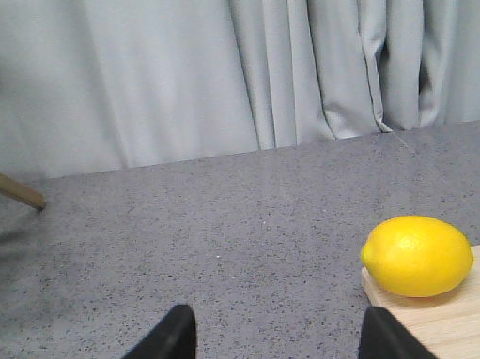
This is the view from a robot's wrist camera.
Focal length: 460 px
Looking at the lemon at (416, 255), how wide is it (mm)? 84 millimetres.
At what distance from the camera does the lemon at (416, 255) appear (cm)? 33.9 centimetres.
